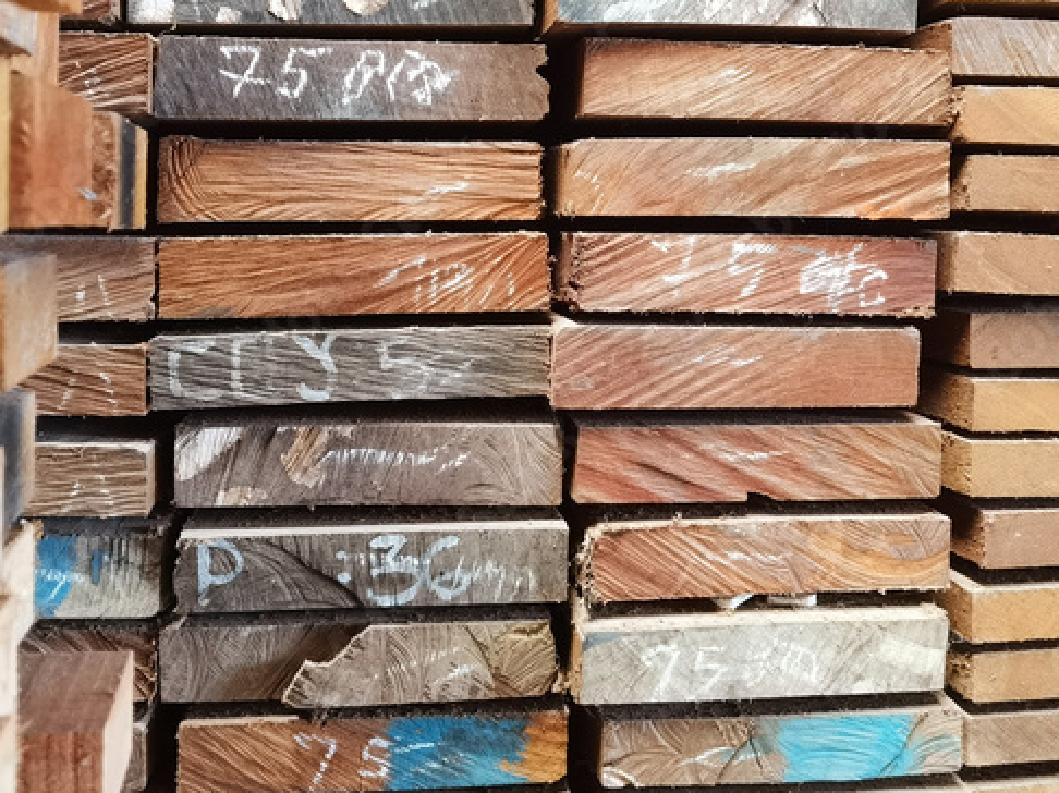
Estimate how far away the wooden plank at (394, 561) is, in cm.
65.3
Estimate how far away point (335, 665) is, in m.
0.655
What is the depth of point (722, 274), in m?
0.660
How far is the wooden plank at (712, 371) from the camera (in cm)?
65.9
